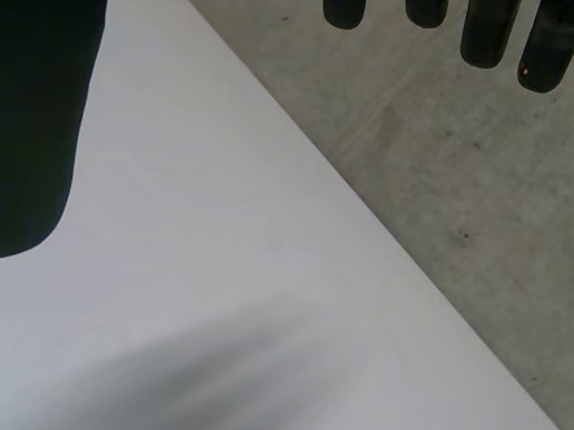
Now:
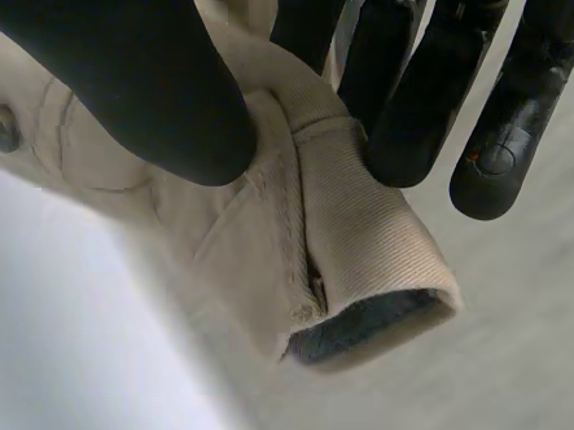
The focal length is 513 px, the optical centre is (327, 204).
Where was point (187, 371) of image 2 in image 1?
[347, 188]
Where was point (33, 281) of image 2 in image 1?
[226, 129]
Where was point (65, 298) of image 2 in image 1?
[250, 140]
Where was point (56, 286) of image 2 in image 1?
[241, 132]
